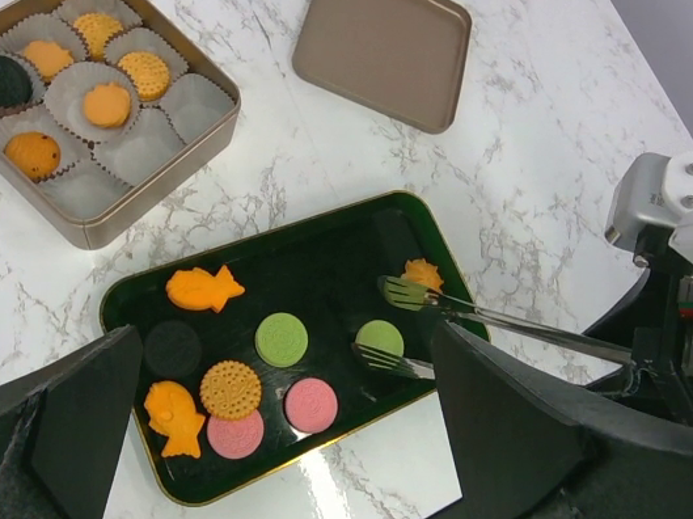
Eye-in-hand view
Q: If you covered the half of the photo that doesn't show the brown tin at (88, 235), which half would stay visible, left or right?
A: Left
Q: Numbering the items starting from the image's left edge, which gets number 1, the orange cookie at (96, 28) or the tan dotted cookie at (231, 388)?
A: The orange cookie
Q: If the orange cookie at (96, 28) were shoved straight toward the tan dotted cookie at (231, 388), which way would it slide in the camera's view, left or right?
A: Right
